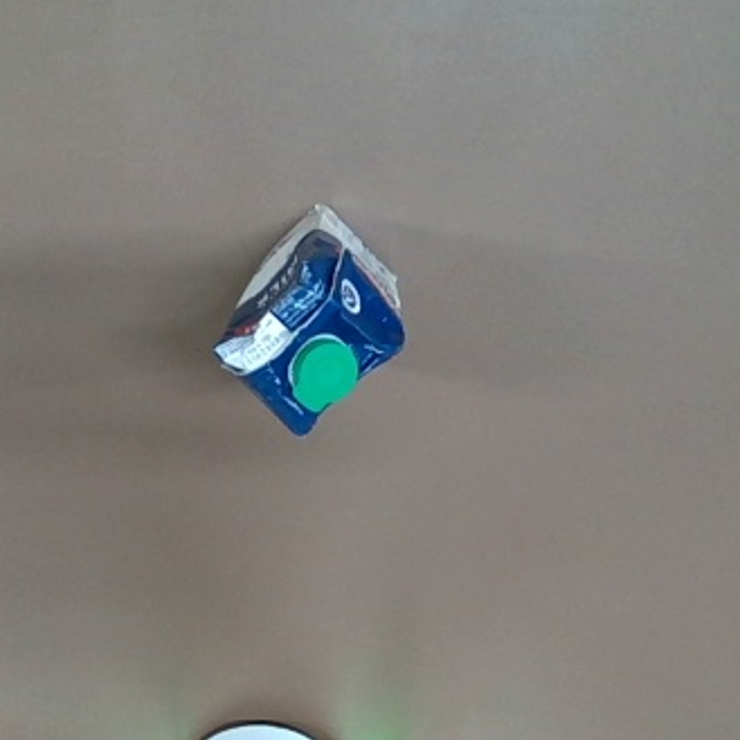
Q: In this image, is the green cap narrower than 85 millimetres? Write 1 for yes and 0 for no.
A: 1
Q: Where along the depth axis is the green cap, counting from the camera? (Unit: mm) No need to be exact.
A: 422
